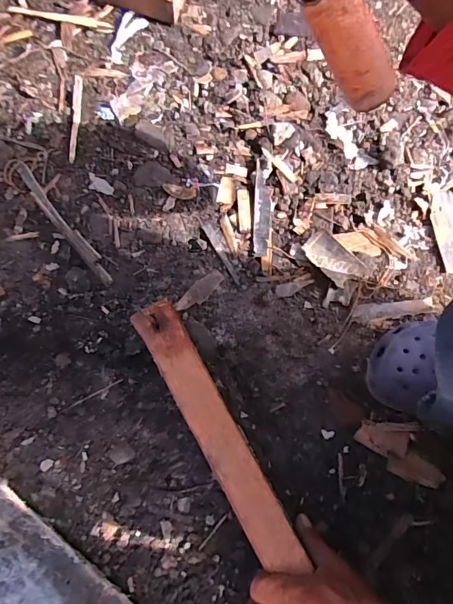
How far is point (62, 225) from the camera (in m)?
0.466
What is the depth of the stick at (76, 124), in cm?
51.6
